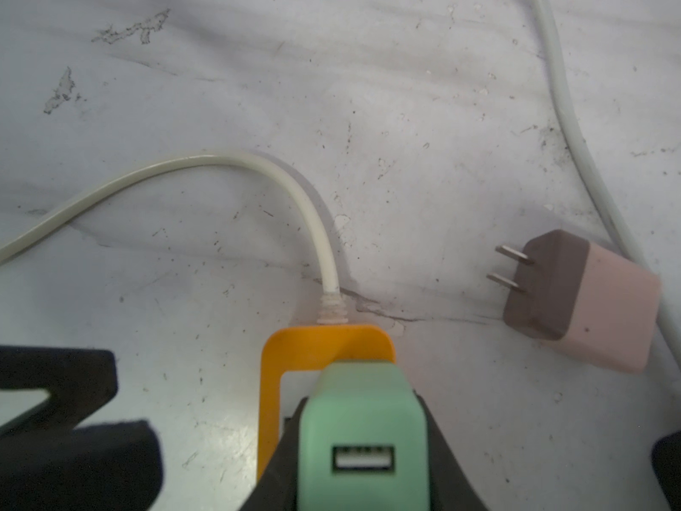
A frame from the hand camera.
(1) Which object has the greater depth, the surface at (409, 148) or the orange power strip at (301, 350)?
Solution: the surface at (409, 148)
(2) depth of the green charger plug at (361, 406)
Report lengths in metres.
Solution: 0.058 meters
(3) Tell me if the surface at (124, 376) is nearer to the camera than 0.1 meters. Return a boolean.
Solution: false
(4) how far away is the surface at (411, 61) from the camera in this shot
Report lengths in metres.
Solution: 0.160 meters
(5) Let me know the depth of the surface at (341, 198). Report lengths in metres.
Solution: 0.149 meters
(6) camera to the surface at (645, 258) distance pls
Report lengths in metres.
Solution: 0.131 meters
